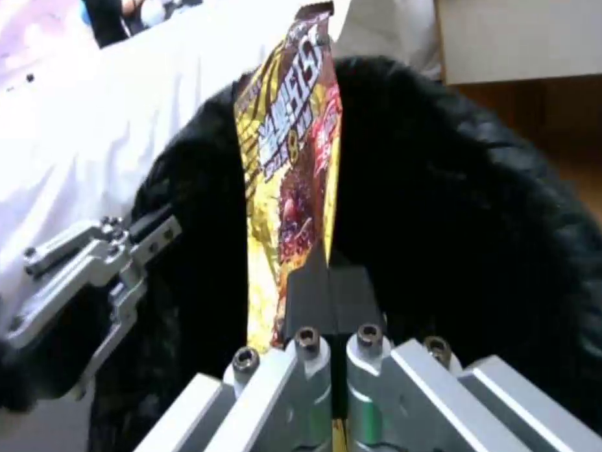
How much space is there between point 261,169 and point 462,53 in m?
0.64

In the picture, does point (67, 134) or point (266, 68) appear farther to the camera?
point (67, 134)

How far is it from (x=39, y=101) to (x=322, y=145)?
1.852ft

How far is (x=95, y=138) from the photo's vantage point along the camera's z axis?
0.50 metres

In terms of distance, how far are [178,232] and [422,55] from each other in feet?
2.12

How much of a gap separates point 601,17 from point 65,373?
641 millimetres

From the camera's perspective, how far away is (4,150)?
0.47m

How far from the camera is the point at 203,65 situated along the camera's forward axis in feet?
1.80

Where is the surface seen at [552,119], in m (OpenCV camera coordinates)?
(0.646, -0.205, 0.814)

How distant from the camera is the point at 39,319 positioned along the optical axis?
0.15 meters

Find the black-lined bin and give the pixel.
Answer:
(457, 206)

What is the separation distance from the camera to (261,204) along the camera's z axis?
13.9 cm

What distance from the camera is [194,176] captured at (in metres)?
0.21

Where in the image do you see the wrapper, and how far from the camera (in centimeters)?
(290, 168), 12.8 centimeters

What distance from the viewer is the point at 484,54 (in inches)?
23.25

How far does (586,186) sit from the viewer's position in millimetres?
631

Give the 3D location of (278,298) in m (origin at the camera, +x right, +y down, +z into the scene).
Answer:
(-0.009, 0.022, 0.127)

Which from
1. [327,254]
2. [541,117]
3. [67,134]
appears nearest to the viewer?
[327,254]
